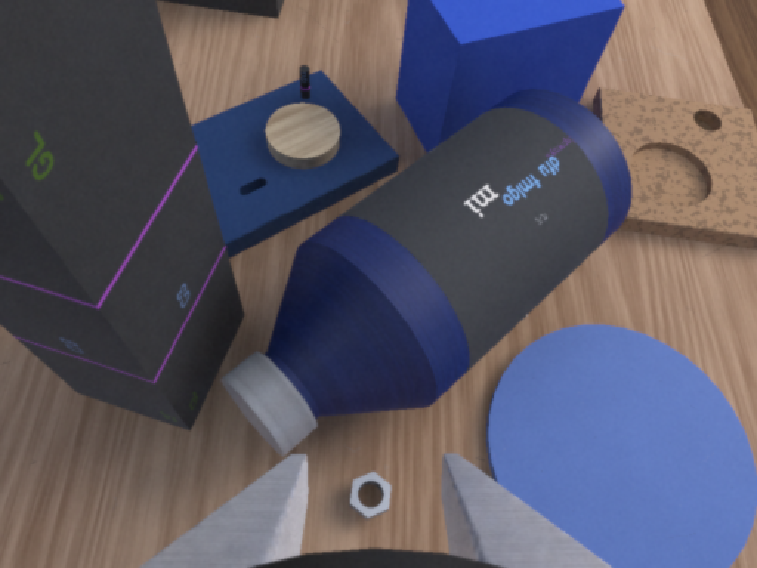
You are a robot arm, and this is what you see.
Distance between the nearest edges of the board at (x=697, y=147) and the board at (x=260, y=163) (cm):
9
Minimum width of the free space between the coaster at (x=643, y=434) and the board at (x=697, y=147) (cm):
5
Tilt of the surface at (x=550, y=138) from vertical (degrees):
87
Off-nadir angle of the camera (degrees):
30
